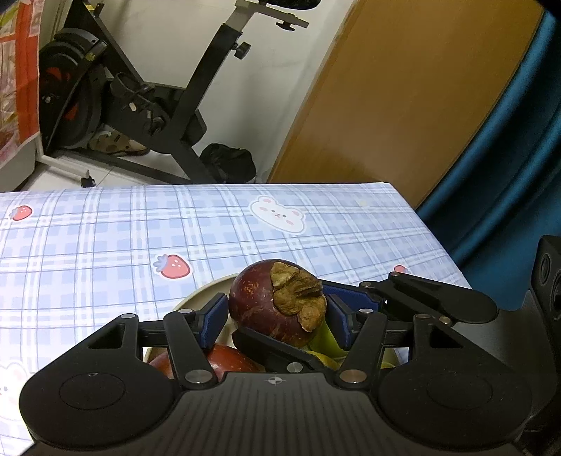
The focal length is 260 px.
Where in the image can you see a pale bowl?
(207, 288)

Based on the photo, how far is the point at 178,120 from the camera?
73.7cm

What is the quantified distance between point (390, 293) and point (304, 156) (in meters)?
0.361

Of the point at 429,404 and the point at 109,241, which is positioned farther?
the point at 109,241

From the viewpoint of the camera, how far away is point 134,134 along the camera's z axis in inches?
30.45

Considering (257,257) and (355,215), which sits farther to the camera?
(355,215)

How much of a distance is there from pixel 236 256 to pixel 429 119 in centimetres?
40.5

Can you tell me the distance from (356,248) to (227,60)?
90.7 cm

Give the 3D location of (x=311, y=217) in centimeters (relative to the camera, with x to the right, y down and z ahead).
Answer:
(4.3, -2.3, 30.9)

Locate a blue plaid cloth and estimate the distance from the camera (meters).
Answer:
(105, 246), 0.190 meters

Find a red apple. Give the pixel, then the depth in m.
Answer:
(224, 358), 0.106 m

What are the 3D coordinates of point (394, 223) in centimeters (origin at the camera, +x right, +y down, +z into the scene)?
(18.6, -2.0, 37.6)

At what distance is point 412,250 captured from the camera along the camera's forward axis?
34.6 cm

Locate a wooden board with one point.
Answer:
[403,98]

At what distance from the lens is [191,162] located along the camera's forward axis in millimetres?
851

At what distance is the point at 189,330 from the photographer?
0.277 ft

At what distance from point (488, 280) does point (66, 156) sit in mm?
1407

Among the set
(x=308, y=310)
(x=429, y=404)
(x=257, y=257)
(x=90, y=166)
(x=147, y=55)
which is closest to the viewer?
(x=429, y=404)

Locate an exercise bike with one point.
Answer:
[158,105]

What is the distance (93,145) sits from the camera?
2.818ft

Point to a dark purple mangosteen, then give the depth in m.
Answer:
[270,298], 0.132 m

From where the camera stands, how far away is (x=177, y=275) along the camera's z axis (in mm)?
200

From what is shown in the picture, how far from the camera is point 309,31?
741mm
